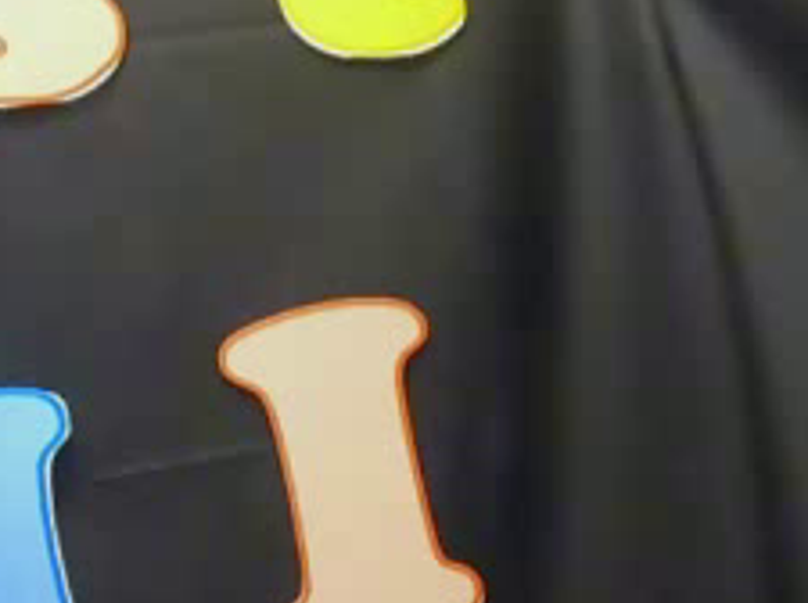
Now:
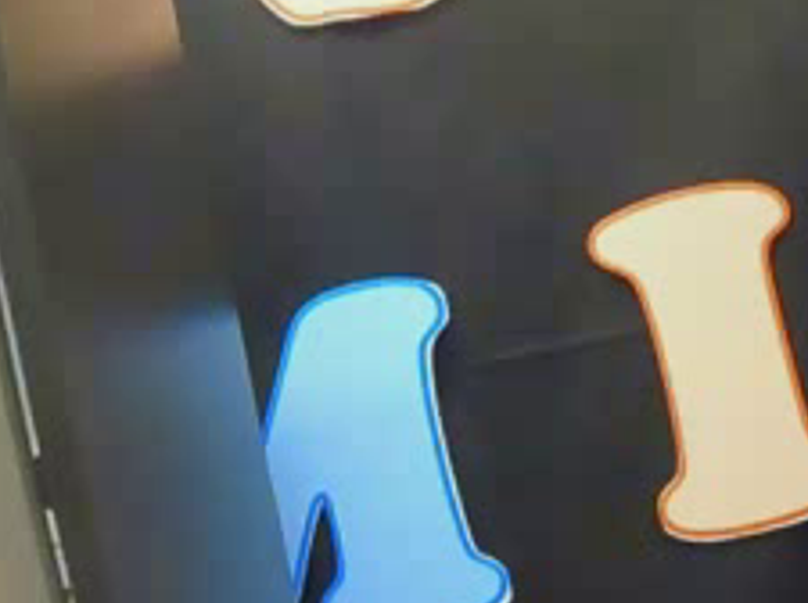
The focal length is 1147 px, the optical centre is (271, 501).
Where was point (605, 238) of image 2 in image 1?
[235, 353]
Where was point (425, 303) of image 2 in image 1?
[46, 415]
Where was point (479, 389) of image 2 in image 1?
[98, 506]
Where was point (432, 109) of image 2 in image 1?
[70, 209]
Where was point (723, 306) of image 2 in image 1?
[353, 425]
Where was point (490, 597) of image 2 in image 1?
out of view
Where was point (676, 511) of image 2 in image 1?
out of view
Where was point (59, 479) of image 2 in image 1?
out of view
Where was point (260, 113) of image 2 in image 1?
out of view
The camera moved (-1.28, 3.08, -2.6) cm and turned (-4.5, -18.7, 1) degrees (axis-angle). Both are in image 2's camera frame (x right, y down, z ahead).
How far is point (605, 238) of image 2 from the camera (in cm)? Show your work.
In image 1: (235, 353)
Lens distortion: too large to triangulate
Depth ≈ 85.5 cm
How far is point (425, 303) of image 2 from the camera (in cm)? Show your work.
In image 1: (46, 415)
Lens distortion: too large to triangulate
Depth ≈ 88.0 cm
